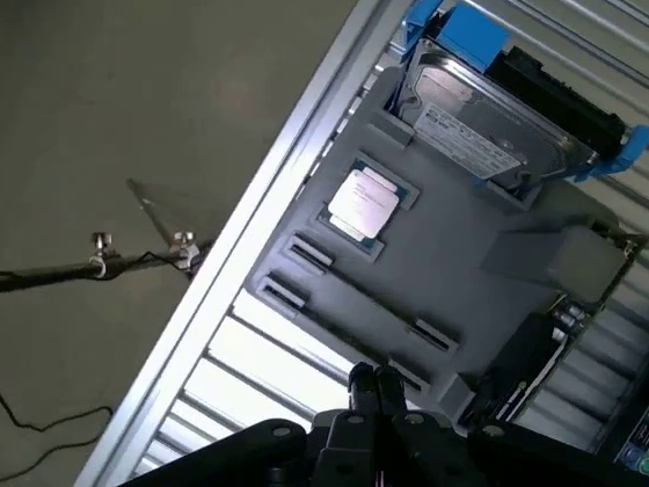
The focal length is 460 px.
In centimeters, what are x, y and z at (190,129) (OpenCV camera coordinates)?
(-36.5, -31.1, 126.0)

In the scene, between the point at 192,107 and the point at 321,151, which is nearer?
the point at 321,151

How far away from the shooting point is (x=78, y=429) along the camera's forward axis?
4.224 feet

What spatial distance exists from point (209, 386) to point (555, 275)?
0.272 meters

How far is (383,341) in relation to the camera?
34.3 centimetres

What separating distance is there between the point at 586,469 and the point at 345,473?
0.047m

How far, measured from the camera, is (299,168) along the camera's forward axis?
1.171ft

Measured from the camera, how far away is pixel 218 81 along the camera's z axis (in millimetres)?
1258

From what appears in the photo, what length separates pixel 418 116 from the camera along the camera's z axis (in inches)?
11.11

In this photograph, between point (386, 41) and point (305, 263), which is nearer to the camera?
point (305, 263)

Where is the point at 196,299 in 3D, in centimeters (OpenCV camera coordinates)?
(-10.1, 4.5, 36.2)

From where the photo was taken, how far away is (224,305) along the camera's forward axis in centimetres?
36.1

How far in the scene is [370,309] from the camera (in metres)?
0.344

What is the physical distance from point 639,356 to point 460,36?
298mm

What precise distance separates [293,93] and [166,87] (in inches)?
13.88

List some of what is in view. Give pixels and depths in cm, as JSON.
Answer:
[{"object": "hard drive", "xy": [483, 121], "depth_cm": 22.9}, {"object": "slatted tabletop", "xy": [257, 364], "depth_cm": 36.2}, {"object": "square processor chip", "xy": [365, 202], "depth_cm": 33.4}, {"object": "grey tray", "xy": [466, 271], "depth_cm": 34.3}]

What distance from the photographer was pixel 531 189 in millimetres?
303

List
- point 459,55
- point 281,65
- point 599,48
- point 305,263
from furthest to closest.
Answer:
point 281,65 → point 599,48 → point 305,263 → point 459,55
